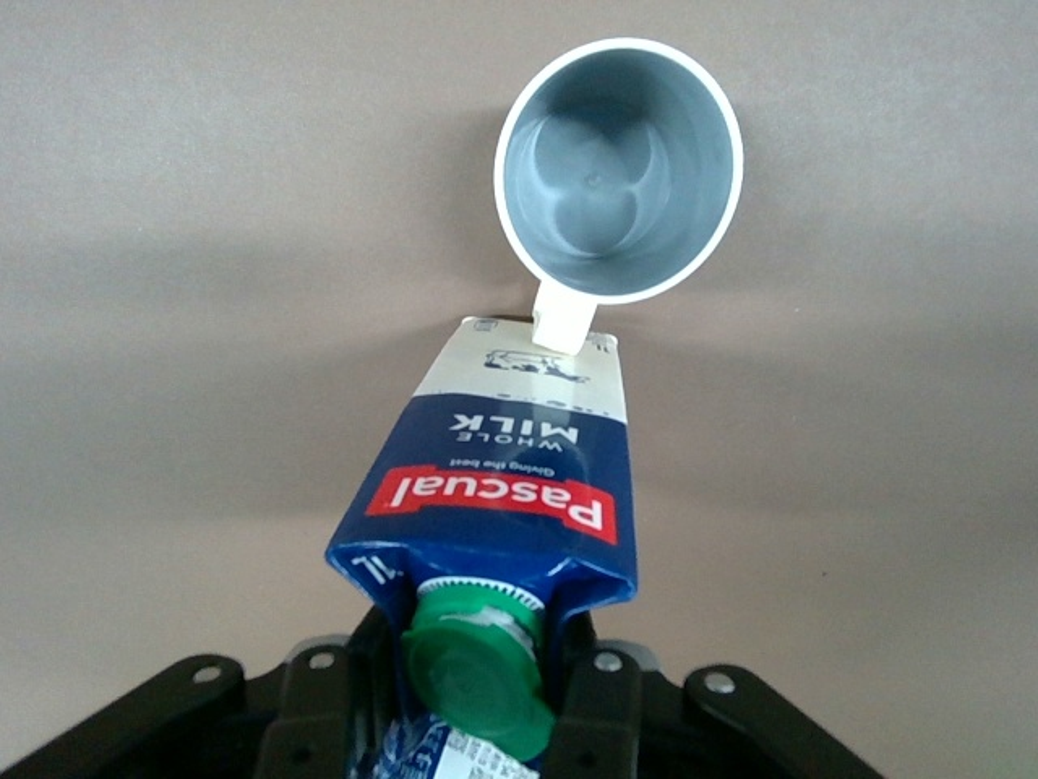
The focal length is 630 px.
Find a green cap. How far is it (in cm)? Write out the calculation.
Pixel: (479, 669)
Endpoints: (411, 626), (540, 690)
Size in the image = √((540 - 411)² + (690 - 626)²) = 144 px
Real size ≈ 2.9 cm
Distance = focal length · real size / size in the image = 630 · 2.9 / 144 = 12.7 cm
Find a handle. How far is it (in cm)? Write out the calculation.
Pixel: (560, 317)
Endpoints: (550, 349), (569, 292)
Size in the image = √((569 - 550)² + (349 - 292)²) = 60 px
Real size ≈ 2.2 cm
Distance = focal length · real size / size in the image = 630 · 2.2 / 60 = 23.1 cm
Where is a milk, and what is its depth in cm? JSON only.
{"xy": [508, 487], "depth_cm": 14.3}
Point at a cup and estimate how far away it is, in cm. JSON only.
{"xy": [620, 172], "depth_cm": 27.5}
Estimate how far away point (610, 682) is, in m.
0.111
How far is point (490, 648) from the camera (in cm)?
12.0
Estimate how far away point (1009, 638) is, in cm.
37.0
